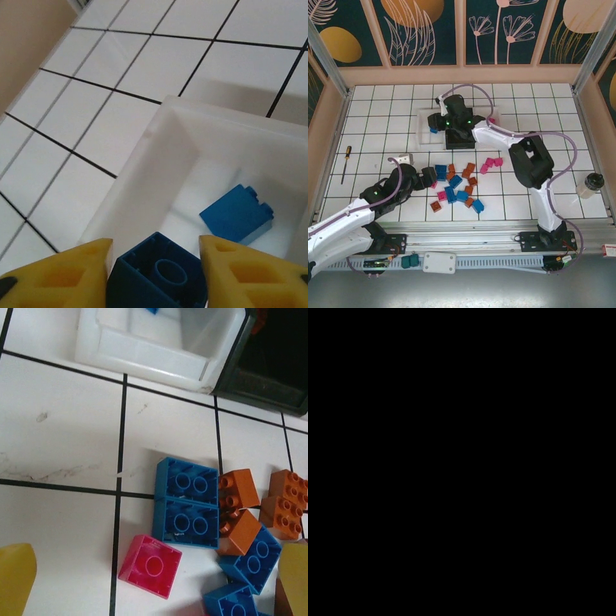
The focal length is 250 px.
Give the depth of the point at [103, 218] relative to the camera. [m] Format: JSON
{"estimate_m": 0.170}
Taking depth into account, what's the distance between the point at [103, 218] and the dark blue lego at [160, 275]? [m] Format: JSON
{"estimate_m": 0.091}
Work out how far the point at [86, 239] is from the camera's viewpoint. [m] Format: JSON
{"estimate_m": 0.166}
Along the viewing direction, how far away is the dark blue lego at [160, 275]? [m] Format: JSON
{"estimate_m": 0.086}
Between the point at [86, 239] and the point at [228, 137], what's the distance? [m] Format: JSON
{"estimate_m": 0.118}
